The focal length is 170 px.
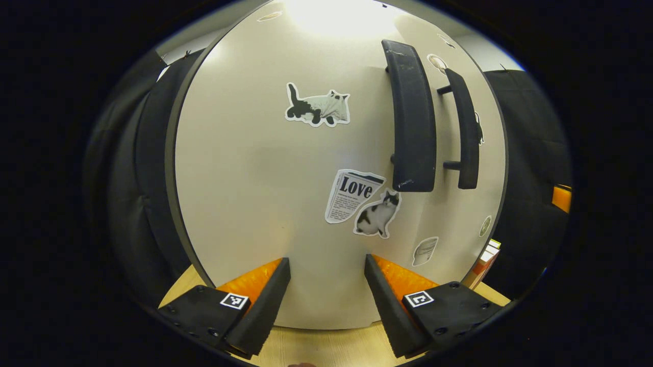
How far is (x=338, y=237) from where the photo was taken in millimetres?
152

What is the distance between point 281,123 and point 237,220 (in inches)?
4.46

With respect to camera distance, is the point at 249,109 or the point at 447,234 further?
the point at 447,234

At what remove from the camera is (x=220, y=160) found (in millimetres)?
130

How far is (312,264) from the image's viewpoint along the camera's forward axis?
156 mm

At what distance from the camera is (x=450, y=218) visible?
0.546 ft

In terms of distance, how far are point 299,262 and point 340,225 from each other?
6.6 cm

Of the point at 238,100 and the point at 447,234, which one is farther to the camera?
the point at 447,234

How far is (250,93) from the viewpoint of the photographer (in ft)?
0.40

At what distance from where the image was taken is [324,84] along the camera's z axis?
123 mm

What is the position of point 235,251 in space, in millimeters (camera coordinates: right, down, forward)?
(-100, 83, 147)

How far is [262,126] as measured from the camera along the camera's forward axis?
12.8 cm

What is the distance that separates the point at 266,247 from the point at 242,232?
0.098 feet

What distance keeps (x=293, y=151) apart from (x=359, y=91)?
0.09m

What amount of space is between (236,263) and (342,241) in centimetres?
12.8

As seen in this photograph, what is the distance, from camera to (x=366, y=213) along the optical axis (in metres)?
0.15

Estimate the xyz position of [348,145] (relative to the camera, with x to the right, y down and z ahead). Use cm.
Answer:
(1.9, -3.9, 13.7)

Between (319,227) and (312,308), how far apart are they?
0.16m

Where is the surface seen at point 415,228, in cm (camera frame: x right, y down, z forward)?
(10.1, 5.6, 16.0)

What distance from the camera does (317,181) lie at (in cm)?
14.0
